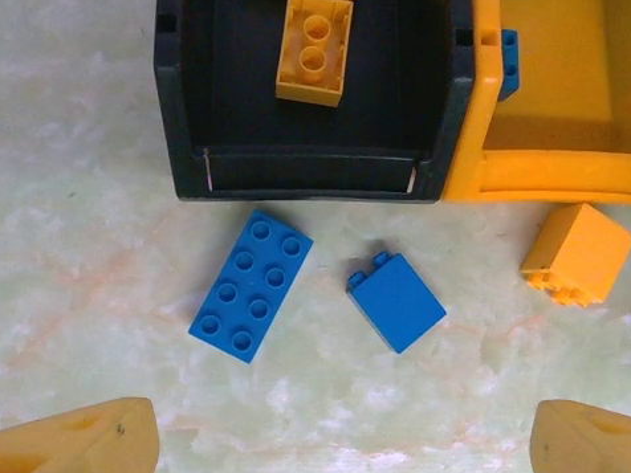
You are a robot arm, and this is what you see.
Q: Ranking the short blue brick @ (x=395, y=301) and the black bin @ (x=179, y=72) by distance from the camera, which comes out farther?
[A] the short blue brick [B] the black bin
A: A
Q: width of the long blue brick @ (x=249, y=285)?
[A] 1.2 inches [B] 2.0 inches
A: A
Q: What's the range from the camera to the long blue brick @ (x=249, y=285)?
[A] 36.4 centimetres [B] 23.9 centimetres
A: B
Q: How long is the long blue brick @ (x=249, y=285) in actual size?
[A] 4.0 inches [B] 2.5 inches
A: B
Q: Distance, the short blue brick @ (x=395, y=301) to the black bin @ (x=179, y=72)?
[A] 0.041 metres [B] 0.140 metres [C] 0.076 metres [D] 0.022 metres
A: B
